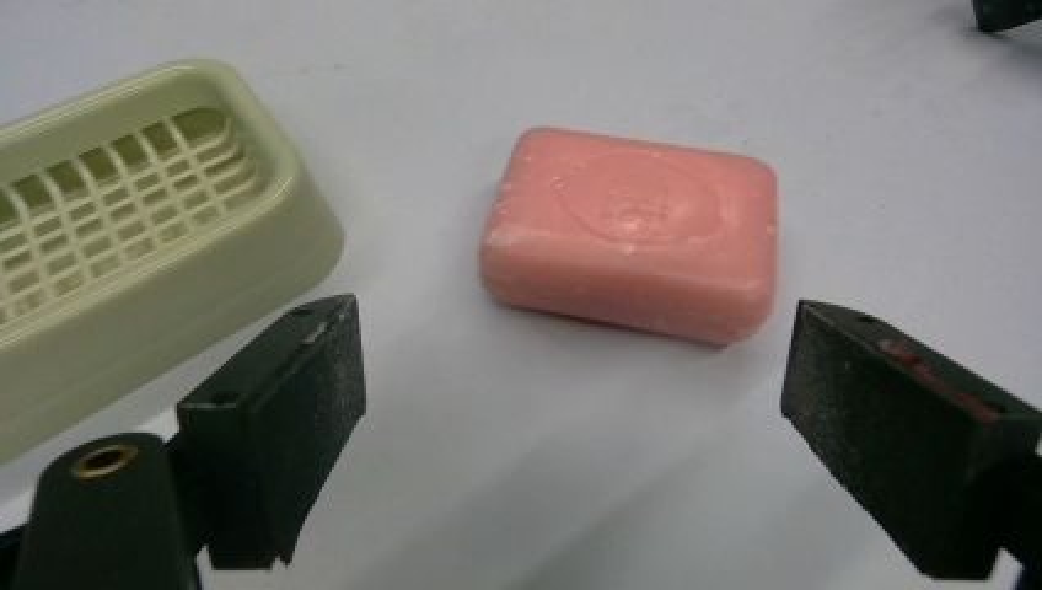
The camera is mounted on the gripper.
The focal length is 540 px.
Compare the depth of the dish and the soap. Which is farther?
dish
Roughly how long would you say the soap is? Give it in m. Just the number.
0.074
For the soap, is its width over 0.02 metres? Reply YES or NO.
YES
